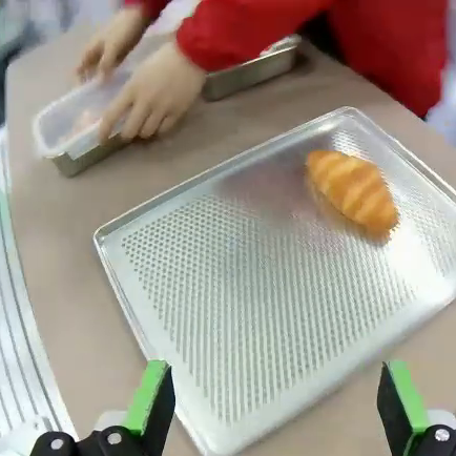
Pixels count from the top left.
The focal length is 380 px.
Input: Does the croissant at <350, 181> need a bigger clear spot on the shelf than the perforated metal tray at <263, 302> before the robot sets it down?
A) yes B) no
Output: B
Input: Which would take more wrapping paper to cover completely, the perforated metal tray at <263, 302> or the croissant?
A) the croissant B) the perforated metal tray
Output: B
Input: If you covered the left half of this photo with your hand, would most of the croissant still be visible?
A) yes B) no
Output: A
